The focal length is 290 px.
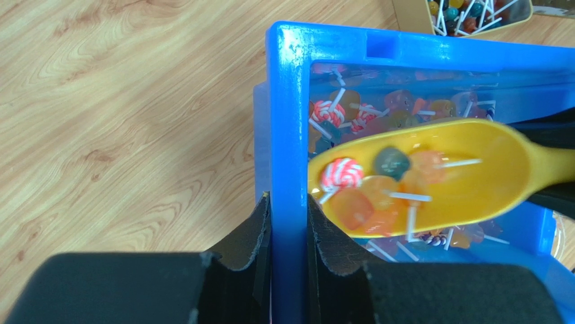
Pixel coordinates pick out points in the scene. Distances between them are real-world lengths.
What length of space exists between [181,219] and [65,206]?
107mm

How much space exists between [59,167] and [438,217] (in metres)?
0.321

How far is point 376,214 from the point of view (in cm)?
15.7

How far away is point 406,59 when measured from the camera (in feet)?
0.353

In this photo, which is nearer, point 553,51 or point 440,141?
point 553,51

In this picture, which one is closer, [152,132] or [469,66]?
[469,66]

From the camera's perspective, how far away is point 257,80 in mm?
300

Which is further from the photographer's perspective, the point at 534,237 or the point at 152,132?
the point at 152,132

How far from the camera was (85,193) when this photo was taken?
0.907ft

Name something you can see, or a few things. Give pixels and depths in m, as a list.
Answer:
- bin [287,101]: 0.096 m

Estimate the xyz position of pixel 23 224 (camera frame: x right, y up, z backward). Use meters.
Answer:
(-0.250, -0.056, -0.269)

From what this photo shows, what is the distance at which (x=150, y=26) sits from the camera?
0.282 m

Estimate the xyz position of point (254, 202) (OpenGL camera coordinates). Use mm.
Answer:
(-38, -39, -302)

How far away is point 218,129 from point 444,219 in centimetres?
21.8

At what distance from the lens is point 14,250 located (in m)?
0.268

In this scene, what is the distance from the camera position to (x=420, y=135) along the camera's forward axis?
0.163 metres

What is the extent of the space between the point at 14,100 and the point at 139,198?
0.141 m

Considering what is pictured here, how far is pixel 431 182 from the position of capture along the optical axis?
0.550 ft
